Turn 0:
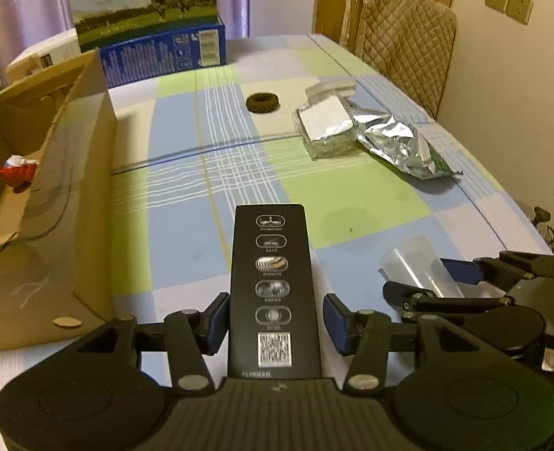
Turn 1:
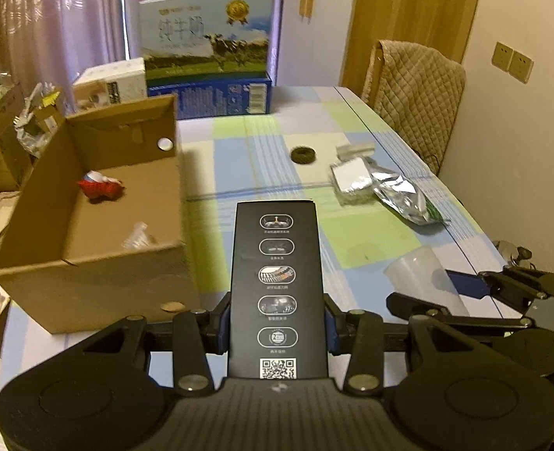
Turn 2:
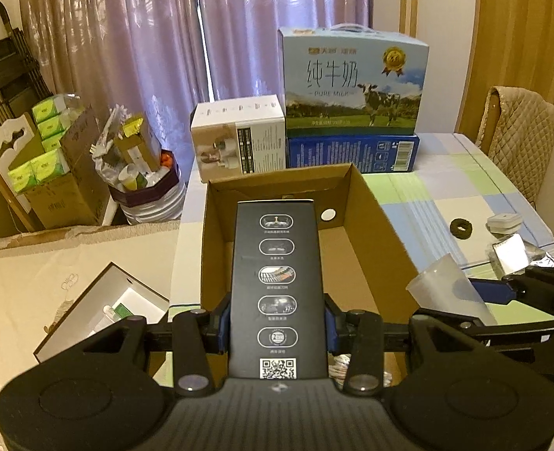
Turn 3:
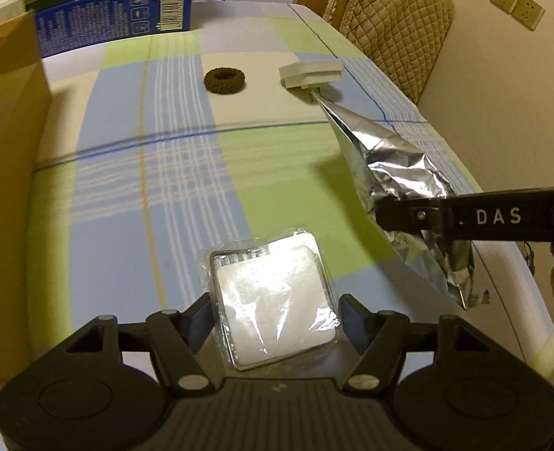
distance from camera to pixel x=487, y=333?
208 mm
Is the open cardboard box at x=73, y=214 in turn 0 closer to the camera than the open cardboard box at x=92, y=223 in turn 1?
yes
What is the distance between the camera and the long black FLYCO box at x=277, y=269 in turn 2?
133 mm
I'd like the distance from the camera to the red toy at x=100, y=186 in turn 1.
407 mm
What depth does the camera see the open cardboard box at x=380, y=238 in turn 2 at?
346 mm
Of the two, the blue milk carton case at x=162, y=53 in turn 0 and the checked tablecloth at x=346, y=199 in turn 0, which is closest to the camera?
the checked tablecloth
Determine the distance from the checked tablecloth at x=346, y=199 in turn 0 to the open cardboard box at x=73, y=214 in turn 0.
257 mm
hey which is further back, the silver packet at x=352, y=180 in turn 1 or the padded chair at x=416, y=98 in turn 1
the padded chair
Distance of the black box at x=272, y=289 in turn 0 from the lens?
142 mm
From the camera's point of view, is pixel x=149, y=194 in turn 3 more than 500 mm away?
no
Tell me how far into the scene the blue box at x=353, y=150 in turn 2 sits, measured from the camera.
564 mm
